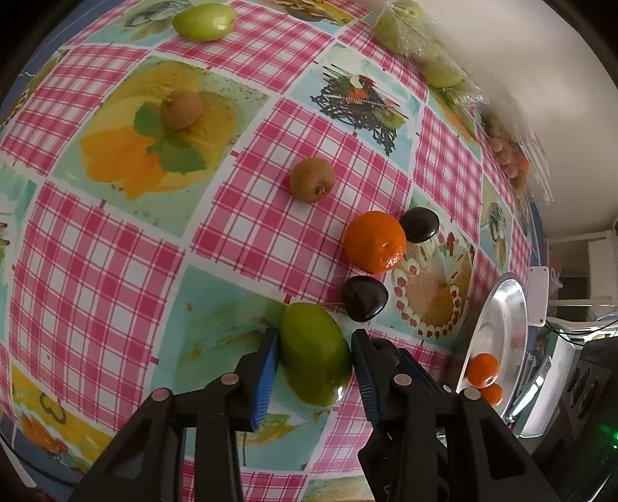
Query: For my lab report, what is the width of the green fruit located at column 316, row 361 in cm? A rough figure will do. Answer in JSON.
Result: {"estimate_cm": 3}
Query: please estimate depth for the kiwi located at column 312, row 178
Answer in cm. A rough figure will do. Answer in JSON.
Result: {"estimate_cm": 12}
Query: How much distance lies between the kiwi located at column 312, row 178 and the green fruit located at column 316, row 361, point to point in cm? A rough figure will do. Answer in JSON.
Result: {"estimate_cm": 9}
